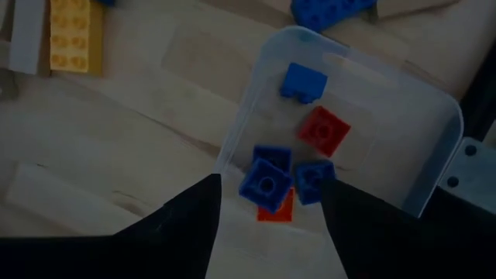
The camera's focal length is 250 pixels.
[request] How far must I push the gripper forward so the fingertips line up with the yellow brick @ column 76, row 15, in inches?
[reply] Depth-wise, along the approach, the yellow brick @ column 76, row 15 lies in front of the fingers by 5.3 inches.
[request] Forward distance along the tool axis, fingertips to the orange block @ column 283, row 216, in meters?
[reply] Depth-wise, along the approach, the orange block @ column 283, row 216 lies in front of the fingers by 0.086 meters.
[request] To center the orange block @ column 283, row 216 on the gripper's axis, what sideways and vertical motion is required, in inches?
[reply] The sideways and vertical offset from the gripper's axis to the orange block @ column 283, row 216 is 0.7 inches right and 3.3 inches down.
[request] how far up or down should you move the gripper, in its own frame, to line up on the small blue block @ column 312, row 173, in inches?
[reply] In gripper coordinates, the vertical correction needed to align with the small blue block @ column 312, row 173 is 1.8 inches down.
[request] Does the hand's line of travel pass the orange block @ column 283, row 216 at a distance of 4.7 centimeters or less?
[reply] No.
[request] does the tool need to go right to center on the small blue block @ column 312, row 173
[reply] Yes.
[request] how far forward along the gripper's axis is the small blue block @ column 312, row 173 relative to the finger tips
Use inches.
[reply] The along-axis distance from the fingertips to the small blue block @ column 312, row 173 works out to 3.8 inches.
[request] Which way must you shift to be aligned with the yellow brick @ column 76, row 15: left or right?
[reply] To center on the yellow brick @ column 76, row 15, the arm must translate left.
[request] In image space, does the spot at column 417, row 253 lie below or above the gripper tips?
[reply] The spot at column 417, row 253 appears below the gripper tips in the photo.
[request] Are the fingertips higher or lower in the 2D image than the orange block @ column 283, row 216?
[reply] In the 2D image, the fingertips appear higher than the orange block @ column 283, row 216.
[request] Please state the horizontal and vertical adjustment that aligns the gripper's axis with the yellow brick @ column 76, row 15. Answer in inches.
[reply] The alignment correction needed for the yellow brick @ column 76, row 15 in the tool frame is 6.1 inches left and 3.2 inches up.
